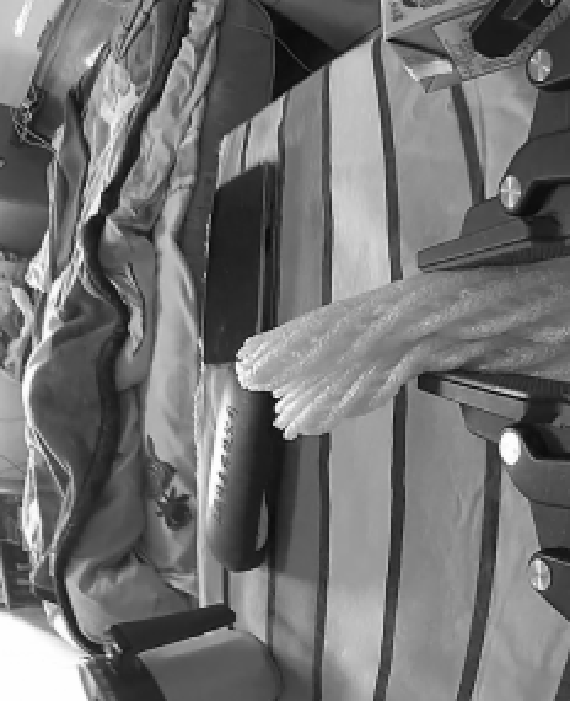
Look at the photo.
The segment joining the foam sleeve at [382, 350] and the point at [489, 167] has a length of 13 centimetres.
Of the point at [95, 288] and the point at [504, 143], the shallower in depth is the point at [504, 143].
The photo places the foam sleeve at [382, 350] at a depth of 11 centimetres.
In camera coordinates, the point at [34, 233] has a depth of 206 centimetres.
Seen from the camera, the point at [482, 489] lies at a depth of 17 centimetres.
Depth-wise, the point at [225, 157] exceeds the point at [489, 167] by 19 centimetres.
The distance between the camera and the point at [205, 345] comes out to 34 centimetres.
